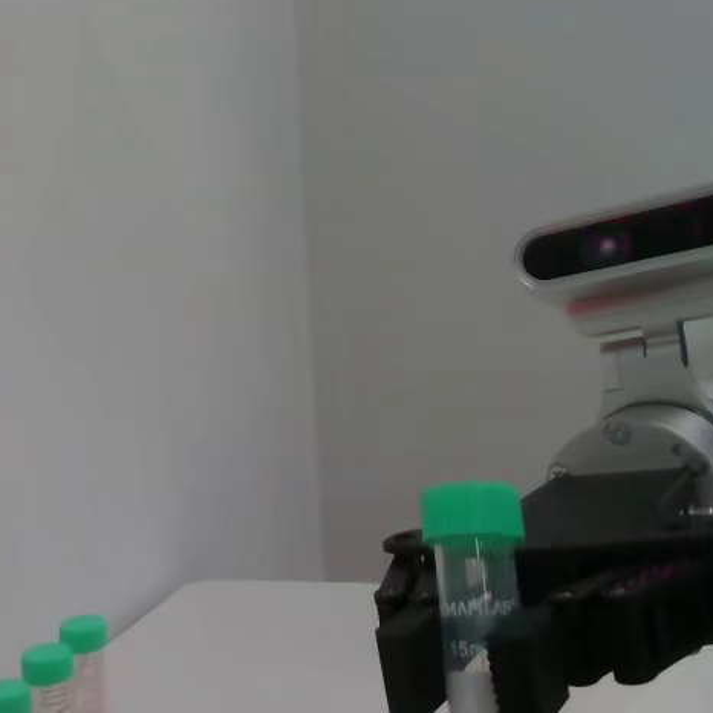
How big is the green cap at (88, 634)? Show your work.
True span ≈ 2.6 cm
Edge pixels: (60, 634), (107, 634)
Apparent span = 107 − 60 = 47 px
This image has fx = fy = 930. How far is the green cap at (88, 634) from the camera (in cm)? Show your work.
Depth = focal length × true span ÷ apparent span = 930 × 2.6 ÷ 47 = 51.4 cm
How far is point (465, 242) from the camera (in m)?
1.039
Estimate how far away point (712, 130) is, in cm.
92.6
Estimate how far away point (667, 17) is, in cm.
94.0
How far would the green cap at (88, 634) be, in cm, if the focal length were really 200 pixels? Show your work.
Depth = focal length × true span ÷ apparent span = 200 × 2.6 ÷ 47 = 11.1 cm
